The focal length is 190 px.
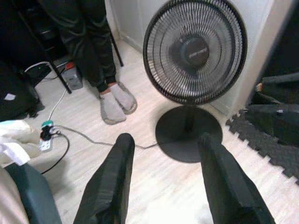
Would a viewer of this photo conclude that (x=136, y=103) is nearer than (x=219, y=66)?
No

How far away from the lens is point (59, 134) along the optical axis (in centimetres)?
98.9

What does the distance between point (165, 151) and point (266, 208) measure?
0.82m

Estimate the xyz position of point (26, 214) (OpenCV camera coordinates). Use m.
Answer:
(-0.333, 0.274, 0.506)

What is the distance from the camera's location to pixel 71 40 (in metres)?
0.82

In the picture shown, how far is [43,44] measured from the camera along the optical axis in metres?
1.04

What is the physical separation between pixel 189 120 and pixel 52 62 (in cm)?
81.7

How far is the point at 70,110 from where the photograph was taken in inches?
43.15

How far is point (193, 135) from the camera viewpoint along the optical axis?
2.917 feet

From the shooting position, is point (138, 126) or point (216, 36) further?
point (138, 126)

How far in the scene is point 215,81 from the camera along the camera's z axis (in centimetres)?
62.1

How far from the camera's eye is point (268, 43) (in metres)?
0.67

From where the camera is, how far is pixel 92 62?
3.005 feet

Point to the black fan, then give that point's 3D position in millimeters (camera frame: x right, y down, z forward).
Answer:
(194,51), at (130, -178, 563)

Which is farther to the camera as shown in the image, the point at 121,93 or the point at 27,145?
the point at 121,93

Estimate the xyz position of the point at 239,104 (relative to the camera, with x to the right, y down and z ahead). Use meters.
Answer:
(0.428, -0.035, 0.911)

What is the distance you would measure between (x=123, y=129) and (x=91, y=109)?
0.24 m

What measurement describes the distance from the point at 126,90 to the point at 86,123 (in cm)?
28.2
